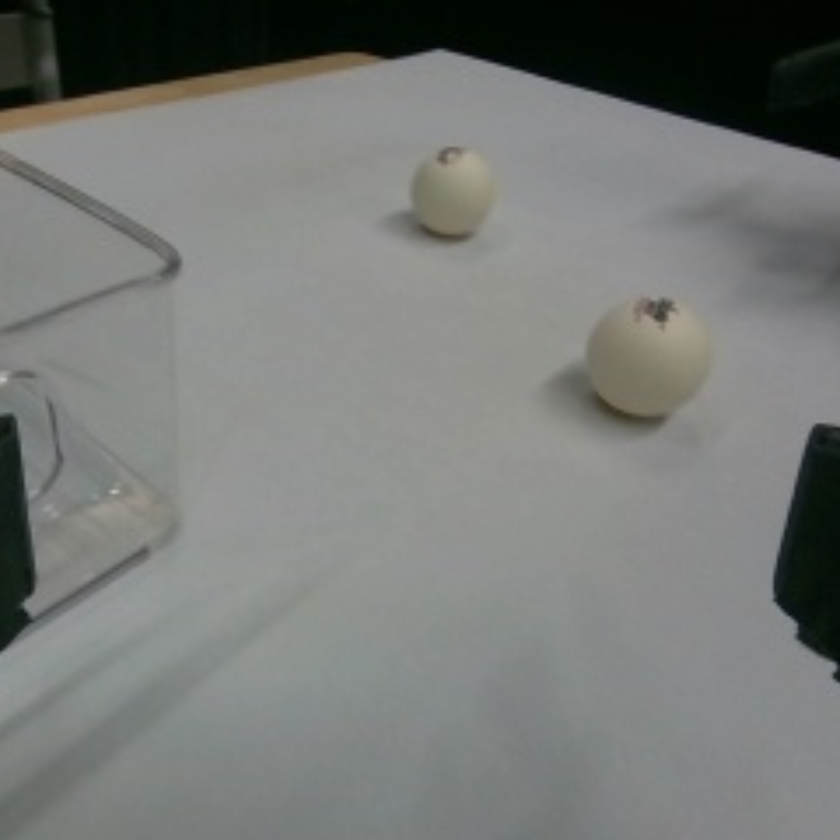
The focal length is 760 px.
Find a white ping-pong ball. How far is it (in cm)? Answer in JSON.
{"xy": [649, 348], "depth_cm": 24.0}
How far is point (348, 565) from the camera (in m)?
0.199
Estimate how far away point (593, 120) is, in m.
0.556
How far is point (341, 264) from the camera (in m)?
0.335
